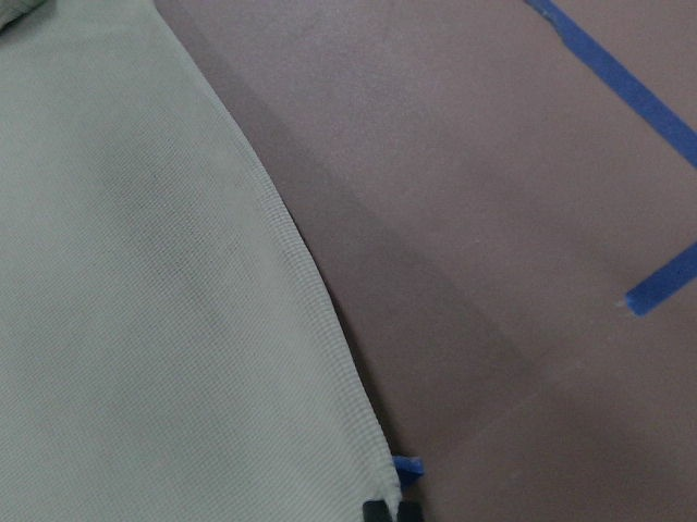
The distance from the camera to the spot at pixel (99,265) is two hundred fifty-four millimetres.
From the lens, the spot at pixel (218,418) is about two hundred twenty-two millimetres away.
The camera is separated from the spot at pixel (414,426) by two hundred three millimetres.
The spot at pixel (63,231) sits two hundred sixty-four millimetres from the camera.
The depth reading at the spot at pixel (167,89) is two hundred sixty-seven millimetres.
